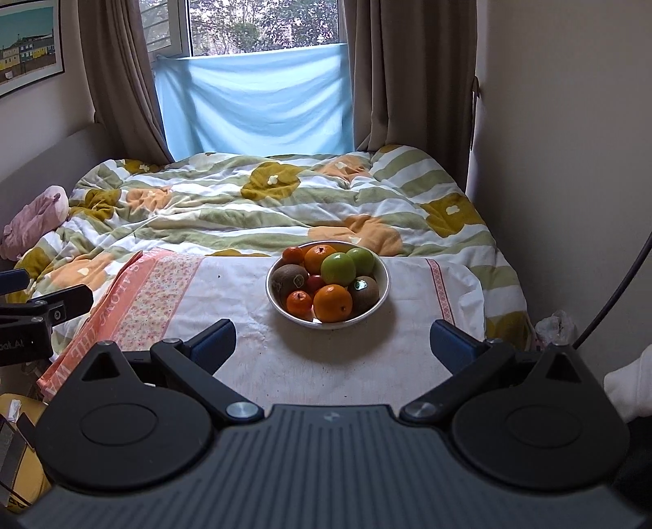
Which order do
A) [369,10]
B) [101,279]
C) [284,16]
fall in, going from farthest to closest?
[284,16], [369,10], [101,279]

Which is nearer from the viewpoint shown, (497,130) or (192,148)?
(497,130)

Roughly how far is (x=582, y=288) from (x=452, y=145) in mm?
1042

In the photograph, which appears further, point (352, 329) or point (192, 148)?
point (192, 148)

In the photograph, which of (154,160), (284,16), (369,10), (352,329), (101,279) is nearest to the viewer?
(352,329)

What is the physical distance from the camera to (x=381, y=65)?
1.15 metres

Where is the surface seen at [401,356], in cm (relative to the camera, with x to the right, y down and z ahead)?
(10.2, 15.1, 40.6)

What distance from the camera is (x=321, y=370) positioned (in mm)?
394

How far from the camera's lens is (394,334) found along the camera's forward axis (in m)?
0.44

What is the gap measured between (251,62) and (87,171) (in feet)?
3.62

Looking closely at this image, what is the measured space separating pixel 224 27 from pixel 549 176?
5.710 ft

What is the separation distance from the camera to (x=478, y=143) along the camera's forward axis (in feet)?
4.34

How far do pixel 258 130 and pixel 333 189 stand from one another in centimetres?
84.4

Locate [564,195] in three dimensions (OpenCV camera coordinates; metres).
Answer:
(0.724, -0.169, 0.718)

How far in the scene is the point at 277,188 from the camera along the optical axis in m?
1.15

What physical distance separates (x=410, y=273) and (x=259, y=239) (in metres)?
0.55

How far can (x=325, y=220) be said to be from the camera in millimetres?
1015

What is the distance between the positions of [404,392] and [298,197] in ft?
2.75

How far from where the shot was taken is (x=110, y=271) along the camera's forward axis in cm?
85.8

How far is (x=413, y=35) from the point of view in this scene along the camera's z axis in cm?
107.4

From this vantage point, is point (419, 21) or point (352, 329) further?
point (419, 21)

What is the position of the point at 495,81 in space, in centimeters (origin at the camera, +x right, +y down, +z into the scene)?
(73.5, -75.1, 104.9)
